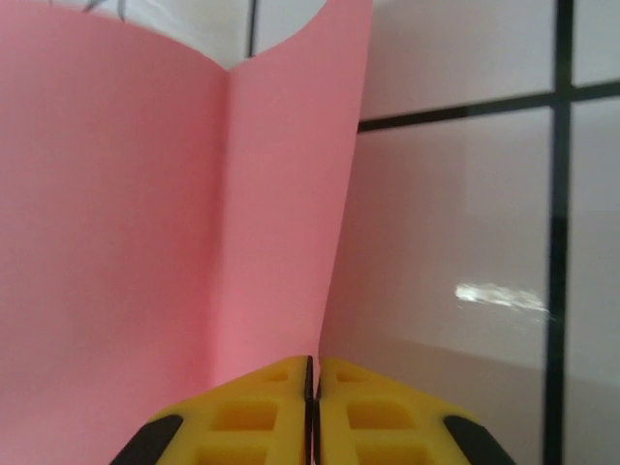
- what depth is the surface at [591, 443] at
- roughly 7.9 centimetres
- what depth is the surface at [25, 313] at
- roughly 13.8 centimetres
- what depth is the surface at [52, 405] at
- roughly 14.1 centimetres
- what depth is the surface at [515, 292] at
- roughly 8.9 centimetres
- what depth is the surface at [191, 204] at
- roughly 14.7 centimetres
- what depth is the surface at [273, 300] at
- roughly 12.9 centimetres
